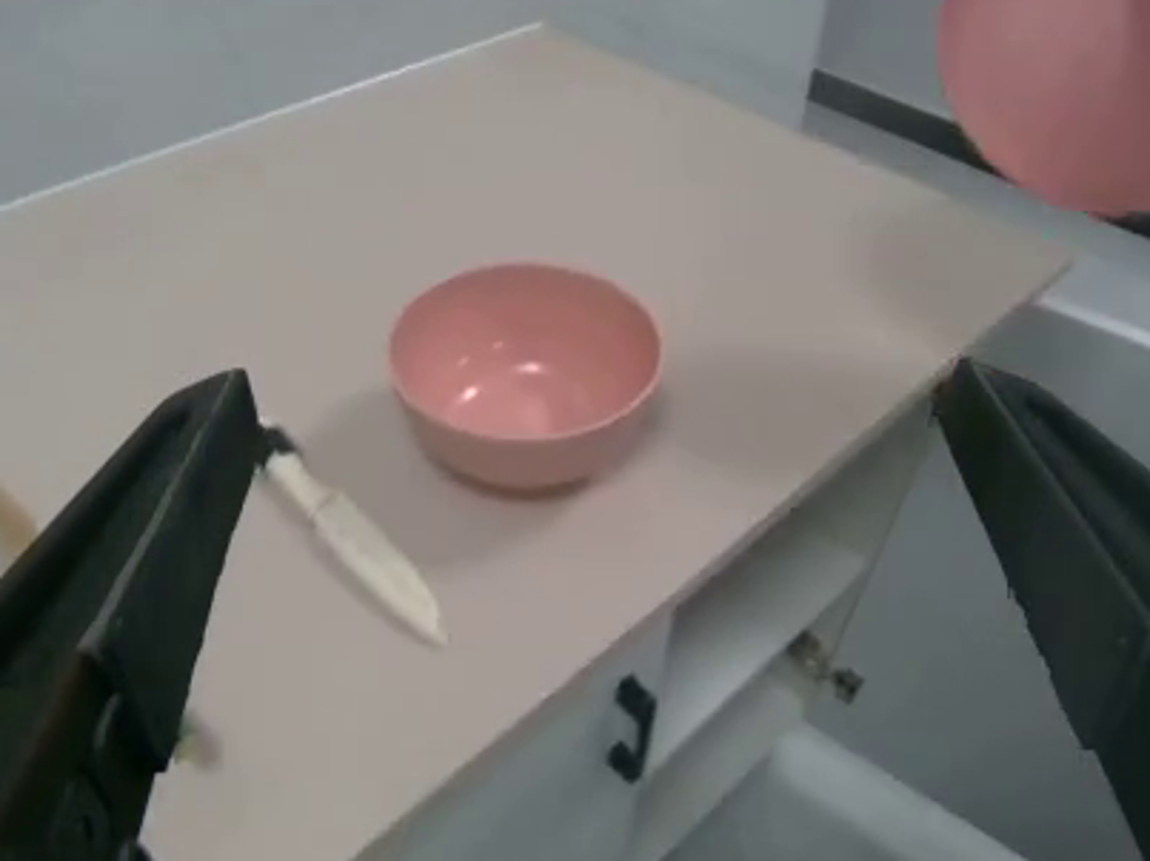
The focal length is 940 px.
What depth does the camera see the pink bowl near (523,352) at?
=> Looks like 56.1cm.
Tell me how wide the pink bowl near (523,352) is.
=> I'd put it at 14.1cm.
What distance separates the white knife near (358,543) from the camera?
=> It's 47.6cm away.
